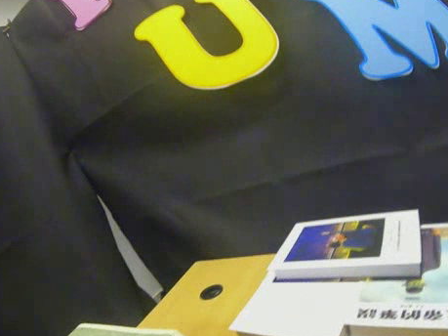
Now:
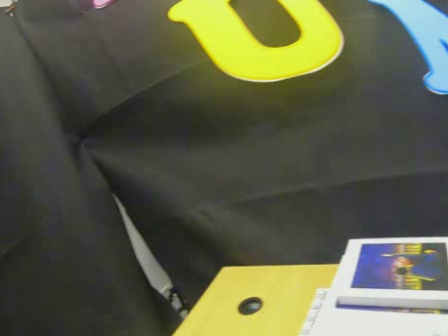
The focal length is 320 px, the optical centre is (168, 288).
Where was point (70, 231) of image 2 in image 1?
[59, 230]
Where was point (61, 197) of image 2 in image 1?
[52, 201]
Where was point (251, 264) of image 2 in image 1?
[219, 257]
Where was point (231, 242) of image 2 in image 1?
[201, 238]
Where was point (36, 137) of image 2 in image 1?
[29, 148]
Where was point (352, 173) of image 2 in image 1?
[300, 165]
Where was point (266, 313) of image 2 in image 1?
[224, 297]
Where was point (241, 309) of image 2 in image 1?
[203, 295]
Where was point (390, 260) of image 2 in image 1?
[327, 237]
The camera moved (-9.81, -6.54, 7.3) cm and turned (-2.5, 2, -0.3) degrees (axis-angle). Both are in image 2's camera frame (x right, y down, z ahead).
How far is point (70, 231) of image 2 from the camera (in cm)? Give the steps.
Same point in image 1: (59, 230)
Lens distortion: too large to triangulate
Depth ≈ 84.9 cm
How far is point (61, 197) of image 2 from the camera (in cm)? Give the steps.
Same point in image 1: (52, 201)
Lens distortion: too large to triangulate
Depth ≈ 81.8 cm
